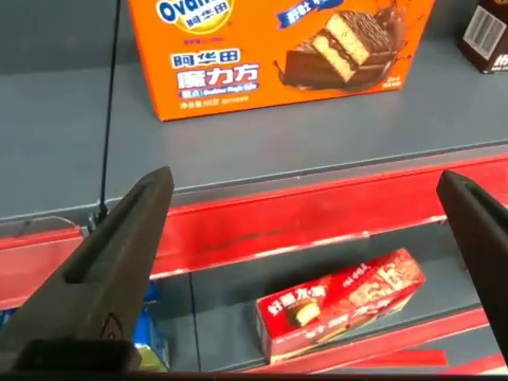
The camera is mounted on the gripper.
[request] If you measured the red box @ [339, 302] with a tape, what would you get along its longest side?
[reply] 9.4 inches
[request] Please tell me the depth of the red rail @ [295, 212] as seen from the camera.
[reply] 8.2 inches
